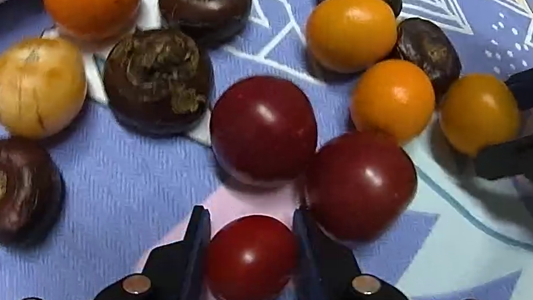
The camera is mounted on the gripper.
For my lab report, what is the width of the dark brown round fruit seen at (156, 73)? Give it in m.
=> 0.041 m
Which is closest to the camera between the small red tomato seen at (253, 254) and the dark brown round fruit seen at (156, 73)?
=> The small red tomato
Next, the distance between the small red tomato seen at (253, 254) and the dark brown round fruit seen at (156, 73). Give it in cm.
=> 6.8 cm
